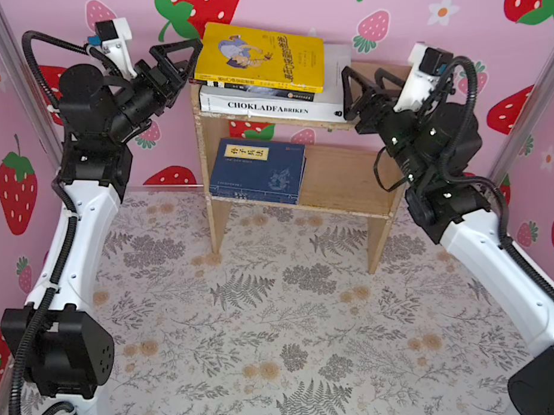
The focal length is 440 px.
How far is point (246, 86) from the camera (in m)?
0.718
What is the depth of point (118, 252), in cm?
110.7
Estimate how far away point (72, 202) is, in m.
0.549
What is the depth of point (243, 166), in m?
0.923
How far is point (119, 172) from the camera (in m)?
0.600
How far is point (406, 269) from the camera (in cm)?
107.1
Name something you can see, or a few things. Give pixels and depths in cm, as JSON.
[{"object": "blue book", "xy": [266, 171], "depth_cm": 91.4}]
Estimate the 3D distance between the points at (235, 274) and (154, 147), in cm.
41.9
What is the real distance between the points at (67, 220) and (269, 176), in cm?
45.7
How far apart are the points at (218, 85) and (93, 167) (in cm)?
26.2
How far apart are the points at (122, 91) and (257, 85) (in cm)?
21.3
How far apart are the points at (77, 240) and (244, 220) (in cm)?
67.4
